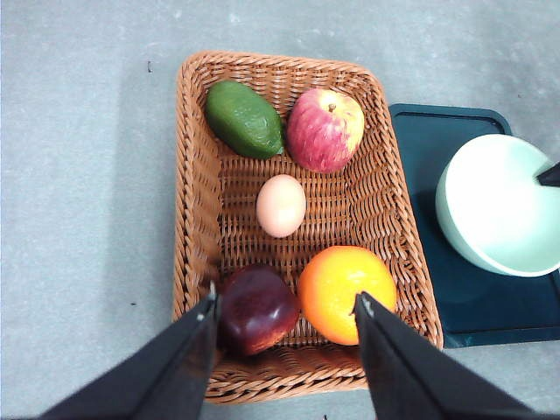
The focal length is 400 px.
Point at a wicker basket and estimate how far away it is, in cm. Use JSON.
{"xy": [359, 205], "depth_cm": 38.8}
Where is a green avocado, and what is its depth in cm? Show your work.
Position in the image: (241, 118)
Endpoints: (209, 91), (282, 152)
Size in pixels = sqrt((282 - 209)^2 + (152 - 91)^2) = 95 px
Actual size: about 8.5 cm
Depth = focal length * actual size / size in pixels = 400 * 8.5 / 95 = 35.8 cm
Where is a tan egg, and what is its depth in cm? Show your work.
Position in the image: (281, 200)
Endpoints: (281, 175), (281, 237)
Size in pixels = 237 - 175 = 62 px
Actual size: about 5.7 cm
Depth = focal length * actual size / size in pixels = 400 * 5.7 / 62 = 36.8 cm
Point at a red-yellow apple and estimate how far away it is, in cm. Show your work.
Position in the image: (325, 122)
Endpoints: (311, 170), (337, 92)
Size in pixels = sqrt((337 - 311)^2 + (170 - 92)^2) = 82 px
Actual size: about 7.5 cm
Depth = focal length * actual size / size in pixels = 400 * 7.5 / 82 = 36.6 cm
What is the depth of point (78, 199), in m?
0.36
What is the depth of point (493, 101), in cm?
51.6
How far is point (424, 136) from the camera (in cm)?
46.6
